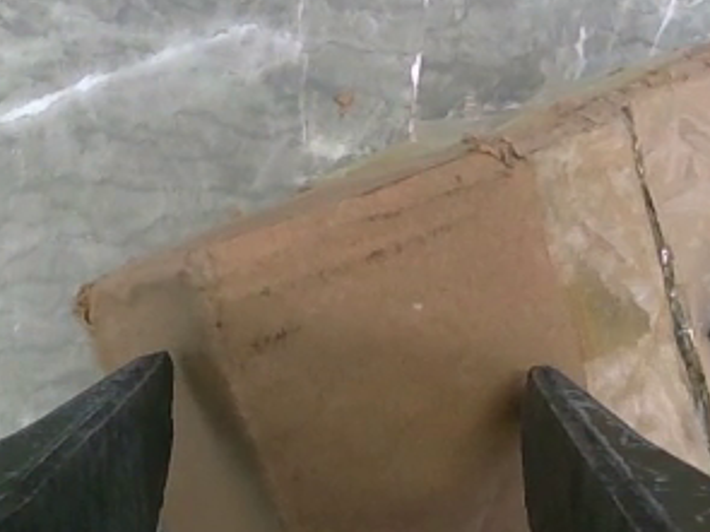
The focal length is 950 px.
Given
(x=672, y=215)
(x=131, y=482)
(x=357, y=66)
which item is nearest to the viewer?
(x=131, y=482)

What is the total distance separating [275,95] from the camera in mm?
244

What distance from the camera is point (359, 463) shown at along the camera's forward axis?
137 millimetres

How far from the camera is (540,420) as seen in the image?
5.11 inches

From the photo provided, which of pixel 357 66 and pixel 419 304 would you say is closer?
pixel 419 304

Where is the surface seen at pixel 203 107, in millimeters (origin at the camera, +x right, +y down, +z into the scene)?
(-38, -40, 236)

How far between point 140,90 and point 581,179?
12.0 cm

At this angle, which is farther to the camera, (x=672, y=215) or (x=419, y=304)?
(x=672, y=215)

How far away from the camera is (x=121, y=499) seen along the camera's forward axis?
0.123m

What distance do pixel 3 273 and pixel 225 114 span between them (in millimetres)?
66

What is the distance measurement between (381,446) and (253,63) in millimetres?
133

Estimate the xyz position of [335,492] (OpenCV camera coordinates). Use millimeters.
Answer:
(-3, 32, 135)

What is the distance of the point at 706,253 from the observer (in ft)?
0.547

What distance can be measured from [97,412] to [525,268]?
2.73 inches

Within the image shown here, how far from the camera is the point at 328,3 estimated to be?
0.251 meters

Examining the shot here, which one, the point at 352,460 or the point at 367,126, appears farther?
the point at 367,126

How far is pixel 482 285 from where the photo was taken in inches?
5.74

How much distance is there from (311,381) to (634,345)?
6.0 centimetres

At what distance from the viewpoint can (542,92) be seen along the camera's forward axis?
27.7cm

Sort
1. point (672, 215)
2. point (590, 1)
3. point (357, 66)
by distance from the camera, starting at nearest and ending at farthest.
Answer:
point (672, 215) → point (357, 66) → point (590, 1)

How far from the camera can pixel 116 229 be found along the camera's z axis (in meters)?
0.227

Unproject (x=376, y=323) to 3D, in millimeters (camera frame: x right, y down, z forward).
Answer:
(3, 8, 138)

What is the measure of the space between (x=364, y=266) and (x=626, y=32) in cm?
18.8
